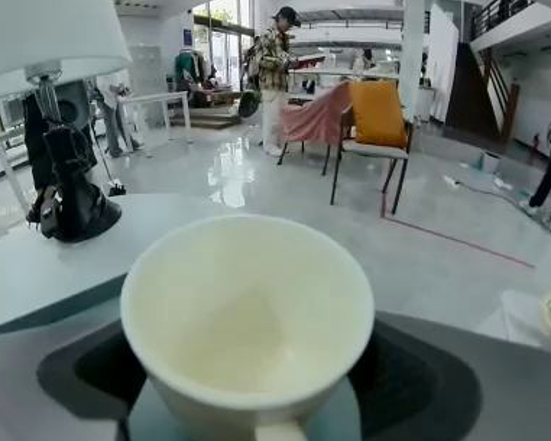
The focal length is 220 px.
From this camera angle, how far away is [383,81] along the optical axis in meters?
1.333

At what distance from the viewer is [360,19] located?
2.324m

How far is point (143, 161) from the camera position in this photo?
2.335m

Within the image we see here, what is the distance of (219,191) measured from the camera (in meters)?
1.733

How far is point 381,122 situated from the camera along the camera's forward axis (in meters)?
1.352

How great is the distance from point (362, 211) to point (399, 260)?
0.490m

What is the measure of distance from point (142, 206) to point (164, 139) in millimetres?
3544

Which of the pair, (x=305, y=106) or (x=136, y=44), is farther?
(x=136, y=44)

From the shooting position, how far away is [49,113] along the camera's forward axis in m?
0.157

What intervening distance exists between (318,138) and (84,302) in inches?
79.93

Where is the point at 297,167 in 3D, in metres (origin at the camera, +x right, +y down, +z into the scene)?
(0.229, -0.544, 2.209)

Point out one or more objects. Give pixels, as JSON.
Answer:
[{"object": "cream cup", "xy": [248, 327]}]

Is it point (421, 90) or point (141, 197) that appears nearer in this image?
point (141, 197)

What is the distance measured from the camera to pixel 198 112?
13.392 feet

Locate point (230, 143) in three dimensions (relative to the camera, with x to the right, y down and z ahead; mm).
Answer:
(-611, -1072, 2893)

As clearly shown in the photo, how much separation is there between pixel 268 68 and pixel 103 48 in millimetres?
2211

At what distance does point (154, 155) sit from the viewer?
2533mm
